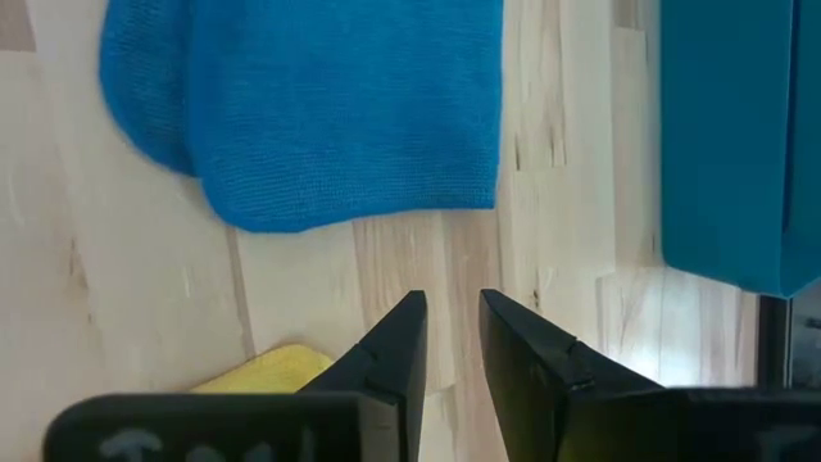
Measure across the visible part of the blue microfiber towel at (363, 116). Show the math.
Real size ≈ 12.9 cm
Endpoints: (189, 116), (499, 116)
Apparent size = 499 − 189 = 310 px
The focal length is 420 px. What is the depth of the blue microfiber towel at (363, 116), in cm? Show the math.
Distance = focal length × real size ÷ apparent size = 420 × 12.9 ÷ 310 = 17.5 cm
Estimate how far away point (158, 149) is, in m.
0.133
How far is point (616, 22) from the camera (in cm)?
24.9
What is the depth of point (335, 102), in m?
0.160
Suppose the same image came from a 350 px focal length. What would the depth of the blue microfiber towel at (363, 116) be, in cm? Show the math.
Distance = focal length × real size ÷ apparent size = 350 × 12.9 ÷ 310 = 14.6 cm
